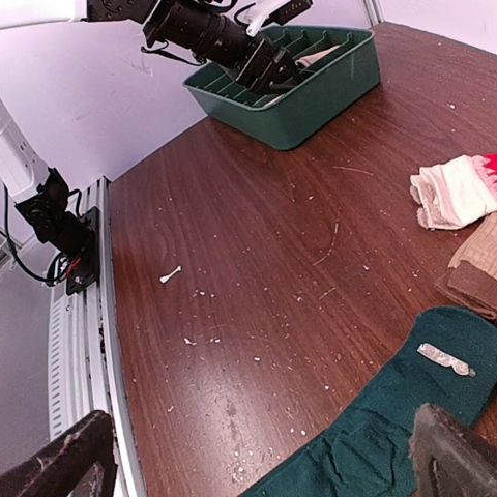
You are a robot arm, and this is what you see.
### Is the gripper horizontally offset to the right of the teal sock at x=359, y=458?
No

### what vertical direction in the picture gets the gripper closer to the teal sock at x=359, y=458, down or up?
Down

